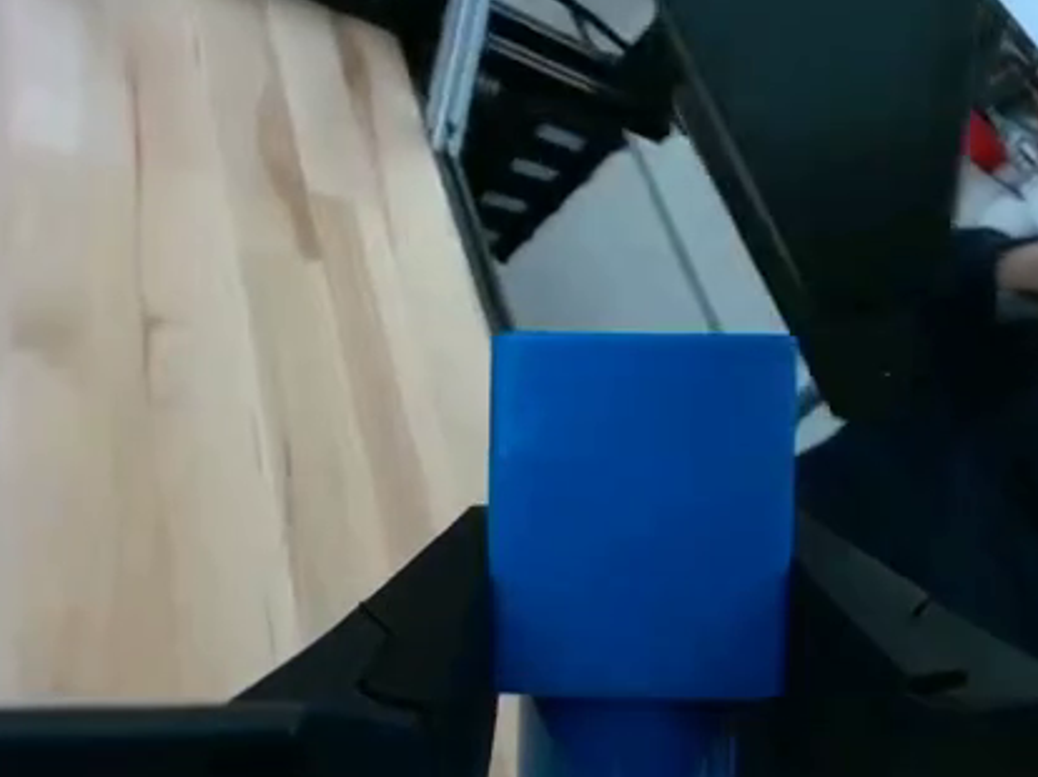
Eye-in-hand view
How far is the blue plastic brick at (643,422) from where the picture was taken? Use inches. 3.2 in
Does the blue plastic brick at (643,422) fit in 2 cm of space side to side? no
